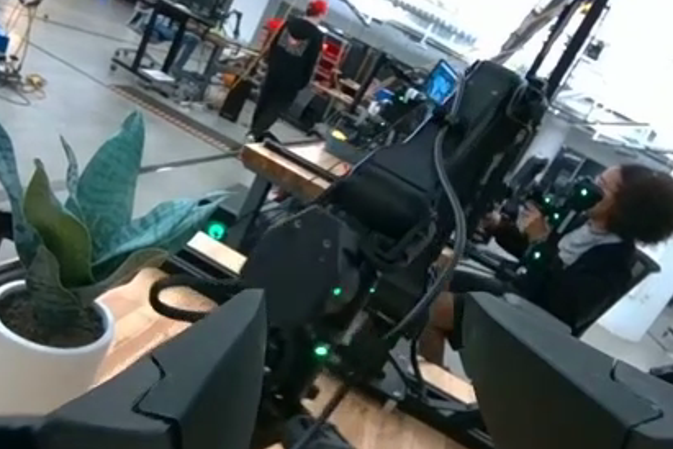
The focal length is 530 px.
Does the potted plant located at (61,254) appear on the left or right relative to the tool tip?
left
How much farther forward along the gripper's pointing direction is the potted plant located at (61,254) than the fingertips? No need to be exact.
24 cm
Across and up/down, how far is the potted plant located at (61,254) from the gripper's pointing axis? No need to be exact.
left by 20 cm and down by 9 cm
